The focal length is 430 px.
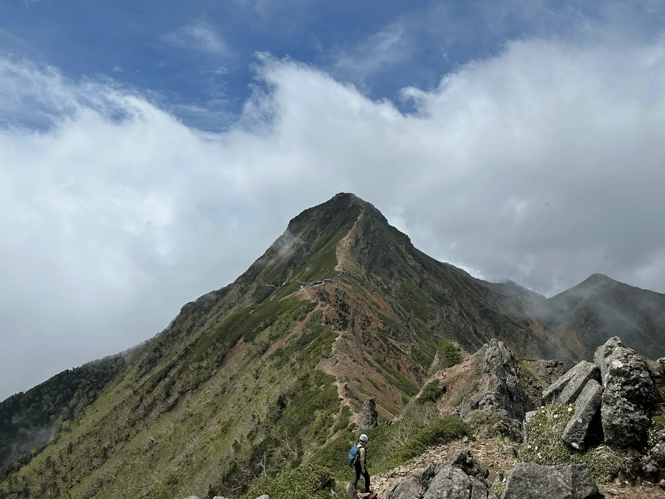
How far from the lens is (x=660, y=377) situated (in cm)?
1333

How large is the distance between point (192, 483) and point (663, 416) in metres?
65.1

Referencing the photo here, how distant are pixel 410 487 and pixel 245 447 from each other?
50.0 meters

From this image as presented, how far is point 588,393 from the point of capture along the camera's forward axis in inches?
548

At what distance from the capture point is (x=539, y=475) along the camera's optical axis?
11.4 meters

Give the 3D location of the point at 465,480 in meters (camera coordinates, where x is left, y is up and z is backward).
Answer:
(-3.90, -6.80, -12.59)

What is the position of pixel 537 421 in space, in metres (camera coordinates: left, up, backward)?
(-7.38, -6.19, -15.41)

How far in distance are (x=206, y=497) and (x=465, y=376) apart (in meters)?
35.9

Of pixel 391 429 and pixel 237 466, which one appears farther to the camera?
pixel 237 466

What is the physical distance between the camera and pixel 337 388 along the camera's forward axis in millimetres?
55938

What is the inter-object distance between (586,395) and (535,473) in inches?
160

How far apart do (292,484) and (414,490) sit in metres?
4.21

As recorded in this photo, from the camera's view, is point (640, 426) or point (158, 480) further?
point (158, 480)

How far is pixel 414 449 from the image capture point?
2216 centimetres

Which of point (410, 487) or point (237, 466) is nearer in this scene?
point (410, 487)

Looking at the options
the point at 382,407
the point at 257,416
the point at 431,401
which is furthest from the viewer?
the point at 257,416

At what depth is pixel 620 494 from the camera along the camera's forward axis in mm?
11883

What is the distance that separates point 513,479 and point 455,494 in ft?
5.92

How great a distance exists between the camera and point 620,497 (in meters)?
11.8

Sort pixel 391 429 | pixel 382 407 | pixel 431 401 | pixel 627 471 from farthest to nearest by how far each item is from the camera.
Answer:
pixel 382 407
pixel 431 401
pixel 391 429
pixel 627 471

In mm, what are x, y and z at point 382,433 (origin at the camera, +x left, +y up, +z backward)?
(-3961, -14717, -34219)

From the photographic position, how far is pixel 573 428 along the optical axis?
1369 centimetres

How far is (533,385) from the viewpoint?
4050cm
